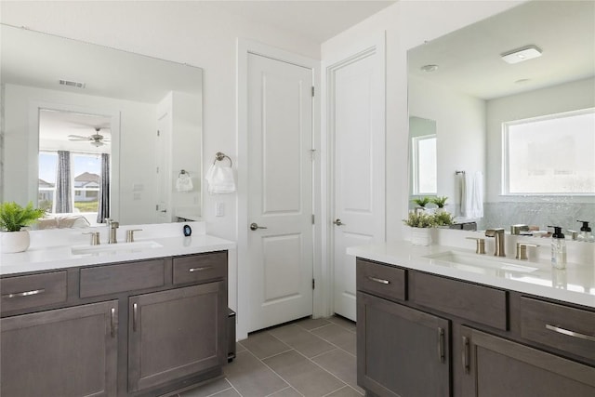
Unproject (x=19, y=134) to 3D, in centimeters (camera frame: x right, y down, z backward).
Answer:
(-163, -38, -196)

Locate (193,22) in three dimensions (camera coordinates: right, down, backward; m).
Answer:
(-0.78, -1.32, -2.51)

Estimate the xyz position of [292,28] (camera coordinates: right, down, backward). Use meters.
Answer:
(-0.04, -1.48, -2.90)

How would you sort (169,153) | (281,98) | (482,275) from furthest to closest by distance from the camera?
(281,98)
(169,153)
(482,275)

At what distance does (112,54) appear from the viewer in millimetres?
2209

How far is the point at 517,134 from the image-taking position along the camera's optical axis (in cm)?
187

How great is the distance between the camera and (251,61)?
279 cm

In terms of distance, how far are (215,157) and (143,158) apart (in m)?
0.51

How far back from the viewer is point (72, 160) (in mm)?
2133

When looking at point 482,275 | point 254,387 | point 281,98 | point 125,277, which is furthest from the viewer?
point 281,98

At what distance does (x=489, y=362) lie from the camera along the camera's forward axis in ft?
4.47

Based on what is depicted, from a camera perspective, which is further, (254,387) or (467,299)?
(254,387)

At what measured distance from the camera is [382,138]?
2637 millimetres

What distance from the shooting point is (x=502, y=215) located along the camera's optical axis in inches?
75.7

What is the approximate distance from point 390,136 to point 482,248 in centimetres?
107

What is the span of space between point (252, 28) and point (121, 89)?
1175 millimetres

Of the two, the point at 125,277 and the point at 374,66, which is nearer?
the point at 125,277

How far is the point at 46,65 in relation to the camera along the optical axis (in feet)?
6.68

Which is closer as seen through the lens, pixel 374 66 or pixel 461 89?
pixel 461 89

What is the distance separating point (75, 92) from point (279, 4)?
61.1 inches

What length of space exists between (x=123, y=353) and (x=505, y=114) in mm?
2470

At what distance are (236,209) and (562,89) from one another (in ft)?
7.24

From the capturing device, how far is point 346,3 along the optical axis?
8.23 ft
